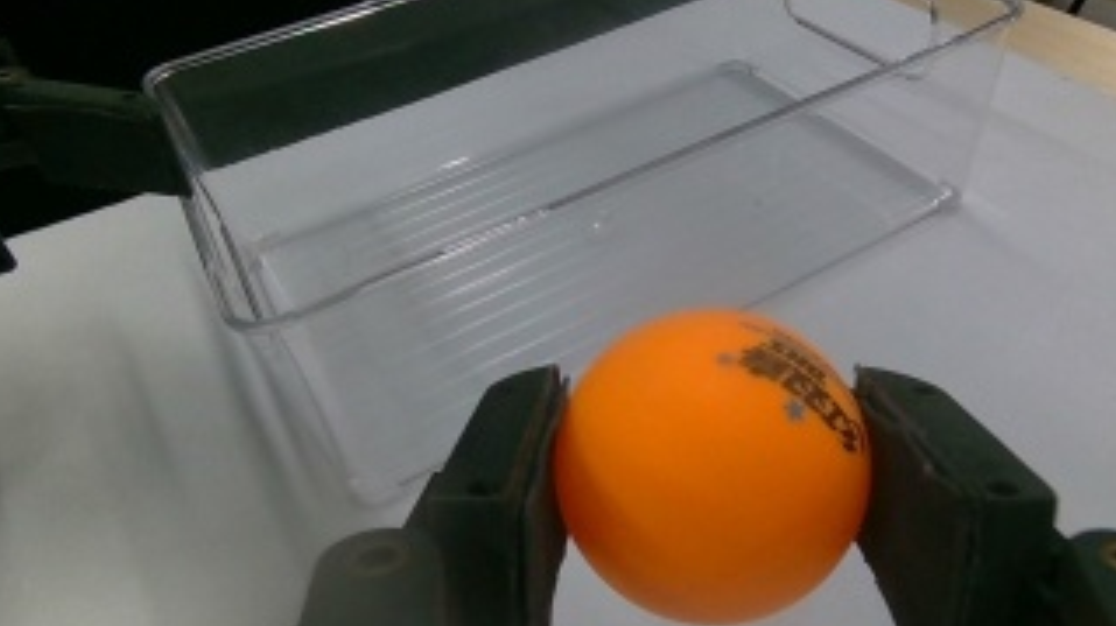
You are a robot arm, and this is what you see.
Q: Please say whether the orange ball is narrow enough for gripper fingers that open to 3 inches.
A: Yep.
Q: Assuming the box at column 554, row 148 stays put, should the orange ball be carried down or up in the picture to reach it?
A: Up.
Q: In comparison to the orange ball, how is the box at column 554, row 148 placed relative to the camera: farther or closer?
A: Farther.
